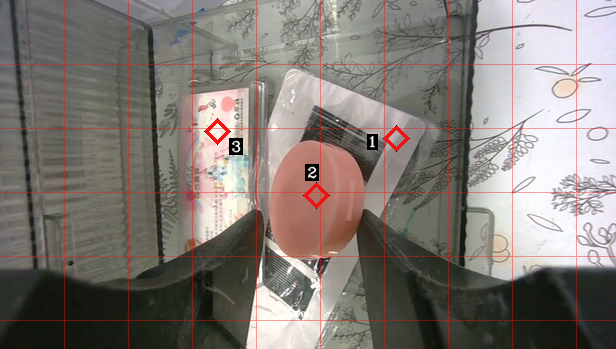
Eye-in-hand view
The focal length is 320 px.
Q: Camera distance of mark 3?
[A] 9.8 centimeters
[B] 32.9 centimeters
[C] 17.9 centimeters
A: [C]
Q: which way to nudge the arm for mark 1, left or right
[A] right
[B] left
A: [A]
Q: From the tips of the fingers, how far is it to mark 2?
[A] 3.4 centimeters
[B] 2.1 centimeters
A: [B]
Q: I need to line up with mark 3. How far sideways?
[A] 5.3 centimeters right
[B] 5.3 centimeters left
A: [B]
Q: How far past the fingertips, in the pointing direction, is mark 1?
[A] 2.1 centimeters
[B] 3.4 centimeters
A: [B]
